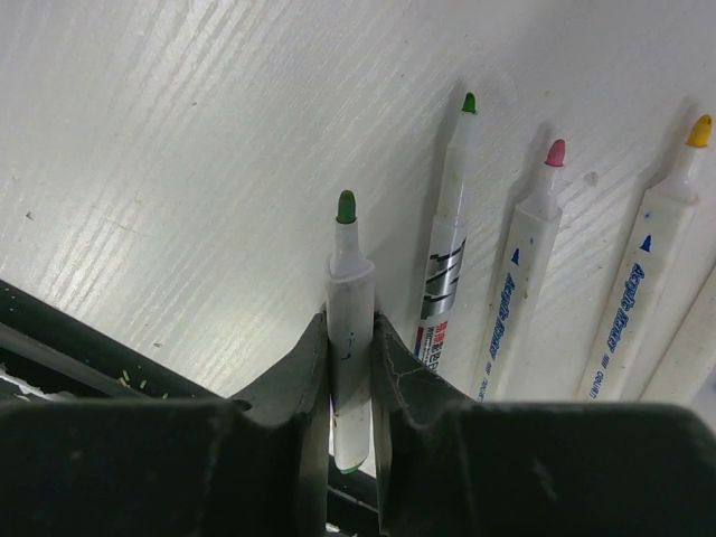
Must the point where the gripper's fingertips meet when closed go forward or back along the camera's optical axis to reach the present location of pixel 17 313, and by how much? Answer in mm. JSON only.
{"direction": "forward", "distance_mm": 31}

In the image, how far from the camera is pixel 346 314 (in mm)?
119

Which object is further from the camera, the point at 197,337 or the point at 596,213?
the point at 197,337

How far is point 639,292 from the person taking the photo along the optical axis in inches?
4.98

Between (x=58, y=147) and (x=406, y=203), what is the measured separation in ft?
0.325

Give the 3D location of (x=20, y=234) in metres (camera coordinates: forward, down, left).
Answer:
(0.139, -0.011, 0.108)

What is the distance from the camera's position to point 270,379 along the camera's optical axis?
89mm

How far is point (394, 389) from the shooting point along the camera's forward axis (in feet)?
0.276

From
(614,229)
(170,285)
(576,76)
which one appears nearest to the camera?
(576,76)

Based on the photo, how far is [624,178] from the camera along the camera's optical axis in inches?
4.60

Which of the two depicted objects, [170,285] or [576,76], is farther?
[170,285]

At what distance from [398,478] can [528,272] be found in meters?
0.083

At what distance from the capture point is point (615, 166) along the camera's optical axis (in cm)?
11.5

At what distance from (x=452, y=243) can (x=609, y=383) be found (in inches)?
3.07

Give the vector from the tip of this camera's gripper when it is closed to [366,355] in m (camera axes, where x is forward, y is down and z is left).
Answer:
(-0.021, 0.008, -0.004)

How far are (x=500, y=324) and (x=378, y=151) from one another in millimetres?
67

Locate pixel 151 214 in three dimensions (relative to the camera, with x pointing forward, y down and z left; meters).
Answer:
(0.131, -0.017, 0.062)

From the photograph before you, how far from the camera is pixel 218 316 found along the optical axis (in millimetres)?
152

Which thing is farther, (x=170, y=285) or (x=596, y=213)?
(x=170, y=285)

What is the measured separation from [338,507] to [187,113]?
211 millimetres

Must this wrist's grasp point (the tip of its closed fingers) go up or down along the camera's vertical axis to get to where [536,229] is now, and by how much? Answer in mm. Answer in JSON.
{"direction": "up", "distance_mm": 28}

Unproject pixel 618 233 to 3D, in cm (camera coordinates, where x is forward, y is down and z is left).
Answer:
(12.6, -1.1, -7.6)

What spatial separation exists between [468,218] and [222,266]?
7.8 centimetres

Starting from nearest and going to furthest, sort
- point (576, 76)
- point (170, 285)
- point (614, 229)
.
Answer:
point (576, 76), point (614, 229), point (170, 285)

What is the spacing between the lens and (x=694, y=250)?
0.418 ft

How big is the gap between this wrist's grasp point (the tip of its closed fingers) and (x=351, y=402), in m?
0.028

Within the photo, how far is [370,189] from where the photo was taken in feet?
0.403
